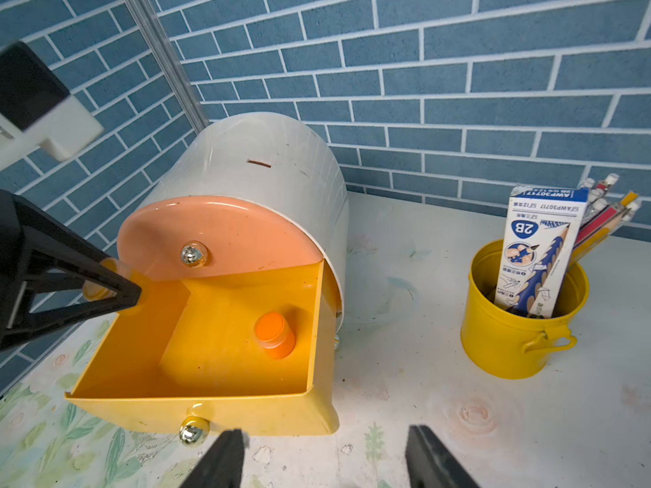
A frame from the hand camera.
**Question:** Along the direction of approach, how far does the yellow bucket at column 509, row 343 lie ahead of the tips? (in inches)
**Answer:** 6.7 in ahead.

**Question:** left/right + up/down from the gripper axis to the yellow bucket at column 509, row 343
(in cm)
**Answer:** Move the gripper 18.5 cm to the right and 10.2 cm down.

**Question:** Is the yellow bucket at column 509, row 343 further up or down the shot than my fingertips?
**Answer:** In the shot, the yellow bucket at column 509, row 343 appears further up.

